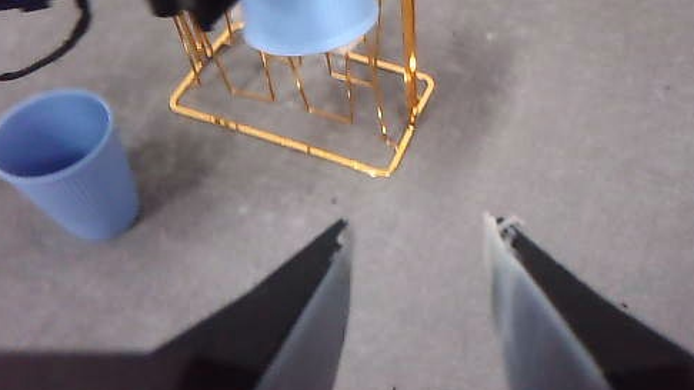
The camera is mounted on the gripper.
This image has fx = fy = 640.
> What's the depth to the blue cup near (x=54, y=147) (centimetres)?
~50.0 centimeters.
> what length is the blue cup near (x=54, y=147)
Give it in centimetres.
~11.5 centimeters.
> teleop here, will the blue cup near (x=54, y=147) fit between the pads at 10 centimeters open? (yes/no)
Yes.
